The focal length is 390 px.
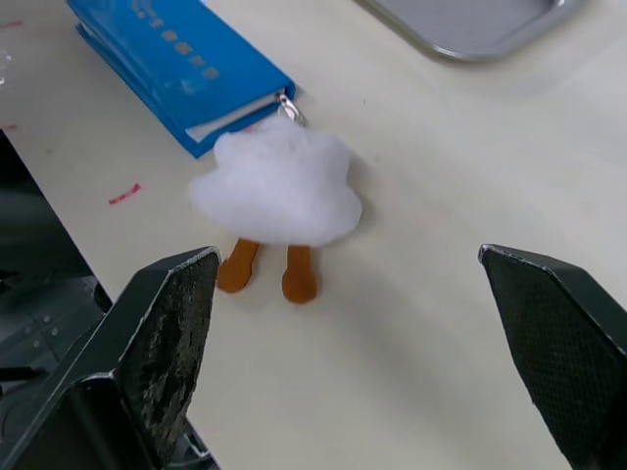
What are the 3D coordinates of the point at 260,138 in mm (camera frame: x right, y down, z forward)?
(-28, -50, 209)

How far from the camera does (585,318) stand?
6.4cm

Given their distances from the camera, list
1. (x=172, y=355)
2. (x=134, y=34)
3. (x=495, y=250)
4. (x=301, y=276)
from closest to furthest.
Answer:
(x=172, y=355)
(x=495, y=250)
(x=301, y=276)
(x=134, y=34)

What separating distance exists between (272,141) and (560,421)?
0.567 feet

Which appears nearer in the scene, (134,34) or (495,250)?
(495,250)

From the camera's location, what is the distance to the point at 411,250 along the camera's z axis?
0.22 metres

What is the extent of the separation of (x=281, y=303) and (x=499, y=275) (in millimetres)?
136

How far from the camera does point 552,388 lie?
73 mm

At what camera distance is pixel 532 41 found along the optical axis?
1.011ft

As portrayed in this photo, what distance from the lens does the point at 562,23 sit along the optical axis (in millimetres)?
322

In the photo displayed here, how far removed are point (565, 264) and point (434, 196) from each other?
17.0 centimetres

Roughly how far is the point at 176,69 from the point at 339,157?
5.33 inches

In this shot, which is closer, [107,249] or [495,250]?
[495,250]

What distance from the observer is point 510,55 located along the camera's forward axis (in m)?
0.30

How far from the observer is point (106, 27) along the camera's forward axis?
27.4cm

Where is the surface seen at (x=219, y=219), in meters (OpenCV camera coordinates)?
(-0.050, -0.006, 0.212)

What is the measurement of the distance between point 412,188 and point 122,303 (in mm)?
207

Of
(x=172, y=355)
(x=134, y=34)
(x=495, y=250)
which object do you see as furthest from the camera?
(x=134, y=34)

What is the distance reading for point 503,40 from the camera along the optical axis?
30.8cm

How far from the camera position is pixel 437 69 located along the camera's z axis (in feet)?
0.97

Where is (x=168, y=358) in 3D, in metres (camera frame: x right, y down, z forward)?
(-0.026, 0.023, 0.069)

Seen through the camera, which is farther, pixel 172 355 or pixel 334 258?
pixel 334 258

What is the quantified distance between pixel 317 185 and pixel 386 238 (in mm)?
58
